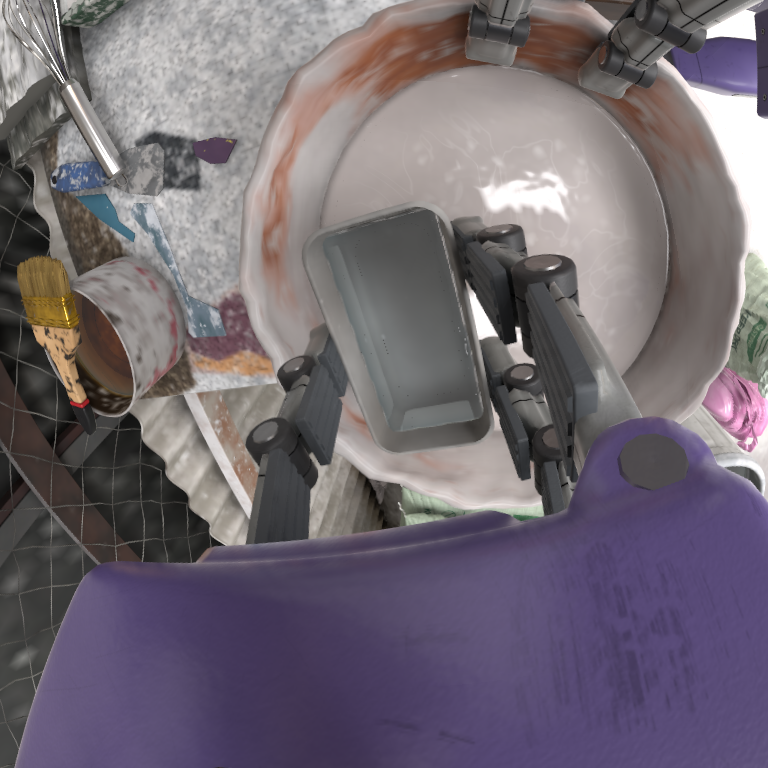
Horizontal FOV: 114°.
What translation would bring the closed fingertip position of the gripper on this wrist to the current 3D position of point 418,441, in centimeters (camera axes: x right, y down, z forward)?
(0.7, 4.1, 2.9)

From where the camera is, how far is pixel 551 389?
6.3 cm

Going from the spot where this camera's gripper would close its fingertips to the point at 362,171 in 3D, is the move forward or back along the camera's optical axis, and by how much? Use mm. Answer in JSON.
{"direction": "forward", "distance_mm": 50}

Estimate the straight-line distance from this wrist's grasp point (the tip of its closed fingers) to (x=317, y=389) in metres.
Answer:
0.042

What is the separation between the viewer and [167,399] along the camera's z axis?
55.1 cm

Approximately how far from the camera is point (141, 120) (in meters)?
0.239

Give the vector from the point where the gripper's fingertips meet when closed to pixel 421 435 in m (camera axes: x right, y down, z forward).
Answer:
(0.008, 0.039, 0.031)

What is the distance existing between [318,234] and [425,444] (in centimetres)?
10.0

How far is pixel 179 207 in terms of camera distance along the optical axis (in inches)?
11.16

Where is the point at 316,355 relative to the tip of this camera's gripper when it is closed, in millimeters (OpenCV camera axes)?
(-33, 5, -7)

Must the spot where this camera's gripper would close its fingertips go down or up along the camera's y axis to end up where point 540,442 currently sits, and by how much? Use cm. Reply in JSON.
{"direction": "down", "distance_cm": 3.2}

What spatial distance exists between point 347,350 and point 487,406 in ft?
0.199

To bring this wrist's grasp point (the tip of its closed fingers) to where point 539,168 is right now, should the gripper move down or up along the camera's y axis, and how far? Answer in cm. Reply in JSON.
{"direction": "up", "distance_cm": 10.4}

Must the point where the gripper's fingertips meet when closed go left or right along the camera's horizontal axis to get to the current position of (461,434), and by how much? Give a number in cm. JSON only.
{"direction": "right", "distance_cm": 2.6}

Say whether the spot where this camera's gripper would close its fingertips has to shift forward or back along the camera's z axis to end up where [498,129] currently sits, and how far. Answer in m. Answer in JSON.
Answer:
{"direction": "forward", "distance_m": 0.026}

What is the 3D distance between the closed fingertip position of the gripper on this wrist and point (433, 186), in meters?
0.109

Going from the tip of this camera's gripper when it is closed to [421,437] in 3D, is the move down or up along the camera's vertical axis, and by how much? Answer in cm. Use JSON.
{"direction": "down", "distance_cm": 3.9}

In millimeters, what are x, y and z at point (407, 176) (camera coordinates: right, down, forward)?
(13, -116, 195)

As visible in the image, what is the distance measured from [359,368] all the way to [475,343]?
0.051 metres

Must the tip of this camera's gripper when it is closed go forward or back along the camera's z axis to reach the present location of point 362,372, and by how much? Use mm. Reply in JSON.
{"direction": "forward", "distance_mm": 19}
